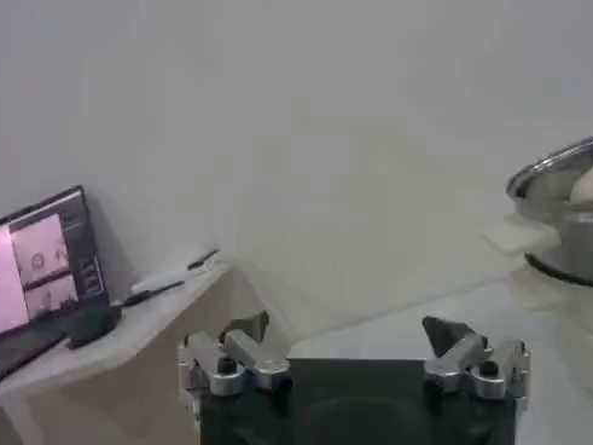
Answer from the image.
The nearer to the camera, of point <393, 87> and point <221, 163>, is point <393, 87>.
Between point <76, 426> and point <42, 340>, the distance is 44.6 cm.
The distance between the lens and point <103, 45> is 79.1 cm.
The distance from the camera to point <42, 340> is 70.0 cm.
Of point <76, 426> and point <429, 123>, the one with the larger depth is point <76, 426>.
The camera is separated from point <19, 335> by 83.7 cm.
